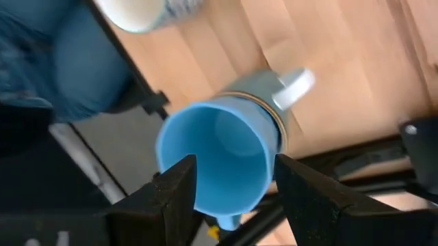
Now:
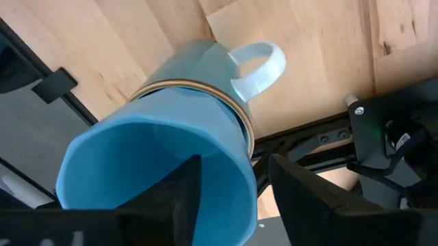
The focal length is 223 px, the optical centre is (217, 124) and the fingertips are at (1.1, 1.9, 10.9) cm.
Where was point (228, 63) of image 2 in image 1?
[274, 84]
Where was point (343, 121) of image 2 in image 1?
[396, 141]
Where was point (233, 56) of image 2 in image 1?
[282, 80]
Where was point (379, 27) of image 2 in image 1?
[426, 50]
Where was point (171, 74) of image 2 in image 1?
[229, 87]
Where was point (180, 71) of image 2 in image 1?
[235, 85]
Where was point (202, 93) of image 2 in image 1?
[249, 100]
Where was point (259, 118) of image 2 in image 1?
[310, 135]
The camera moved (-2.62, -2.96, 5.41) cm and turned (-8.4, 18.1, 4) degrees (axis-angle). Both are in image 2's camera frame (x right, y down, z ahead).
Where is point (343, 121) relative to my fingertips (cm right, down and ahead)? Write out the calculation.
Same point in image 1: (396, 141)
Lens distortion: small
With the camera's turn undone = (396, 141) rotated by (8.4, -18.1, -4) degrees = (301, 100)
Disparity in x = 301 - 343 = -42 px
Pixels from centre = 301 - 217 = 84 px
Depth = (focal length · move right - pixels from centre · move ahead) / disparity = (223 · (-2.62) - 84 · 5.41) / (-42) = (-584.26 - 454.44) / (-42) = -1038.7 / (-42) = 24.7 cm
Right of the camera ≈ 14.1 cm
Down from the camera ≈ -0.4 cm
From the fingertips = (right, down, depth) - fingertips = (14.1, -0.4, 24.7) - (1.1, 1.9, 10.9) = (13.0, -2.3, 13.8) cm
Between the fingers? no
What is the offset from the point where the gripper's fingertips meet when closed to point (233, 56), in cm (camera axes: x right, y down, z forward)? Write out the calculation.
Same point in image 1: (282, 80)
Lens distortion: small
With the camera's turn undone = (282, 80) rotated by (8.4, -18.1, -4) degrees = (207, 45)
Disparity in x = 207 - 233 = -26 px
Pixels from centre = 207 - 217 = -10 px
Depth = (focal length · move right - pixels from centre · move ahead) / disparity = (223 · (-2.62) - (-10) · 5.41) / (-26) = (-584.26 - (-54.1)) / (-26) = -530.16 / (-26) = 20.4 cm
Right of the camera = (x - centre x) · depth / focal length = (233 - 217) · 20.4 / 223 = 1.5 cm
Down from the camera = (y - centre y) · depth / focal length = (56 - 124) · 20.4 / 223 = -6.2 cm
From the fingertips = (right, down, depth) - fingertips = (1.5, -6.2, 20.4) - (1.1, 1.9, 10.9) = (0.4, -8.1, 9.5) cm
Between the fingers? no
